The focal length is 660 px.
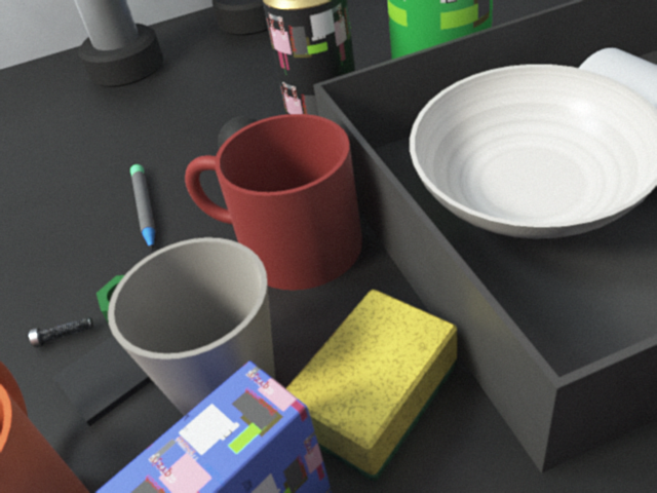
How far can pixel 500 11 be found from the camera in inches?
27.57

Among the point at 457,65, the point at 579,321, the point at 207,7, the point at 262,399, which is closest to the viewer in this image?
the point at 262,399

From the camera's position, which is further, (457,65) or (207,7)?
(207,7)

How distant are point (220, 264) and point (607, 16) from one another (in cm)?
40.2

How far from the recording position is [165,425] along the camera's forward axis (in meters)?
0.38

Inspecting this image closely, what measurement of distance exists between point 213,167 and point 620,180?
26.9cm

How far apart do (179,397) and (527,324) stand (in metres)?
0.21

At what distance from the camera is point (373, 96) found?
1.690ft

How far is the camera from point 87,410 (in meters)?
0.39

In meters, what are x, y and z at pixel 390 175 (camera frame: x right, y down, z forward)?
(0.038, -0.044, 0.403)

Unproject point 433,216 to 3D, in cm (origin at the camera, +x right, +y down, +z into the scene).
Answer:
(7.6, -2.2, 47.8)

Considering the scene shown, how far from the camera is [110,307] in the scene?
1.102 feet

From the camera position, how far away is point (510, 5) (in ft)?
2.32

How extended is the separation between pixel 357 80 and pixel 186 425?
312 millimetres

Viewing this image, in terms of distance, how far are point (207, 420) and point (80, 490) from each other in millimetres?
110

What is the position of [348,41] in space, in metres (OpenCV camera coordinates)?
(0.016, -0.166, 0.534)

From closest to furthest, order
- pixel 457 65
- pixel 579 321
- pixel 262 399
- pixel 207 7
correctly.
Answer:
pixel 262 399 → pixel 579 321 → pixel 457 65 → pixel 207 7

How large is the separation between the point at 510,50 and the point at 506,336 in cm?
30.8

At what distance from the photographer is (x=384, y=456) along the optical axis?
0.34 metres

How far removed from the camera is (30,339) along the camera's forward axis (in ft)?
1.42

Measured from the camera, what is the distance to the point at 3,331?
0.46 metres

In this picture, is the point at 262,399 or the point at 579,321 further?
the point at 579,321

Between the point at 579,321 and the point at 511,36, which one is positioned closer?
the point at 579,321
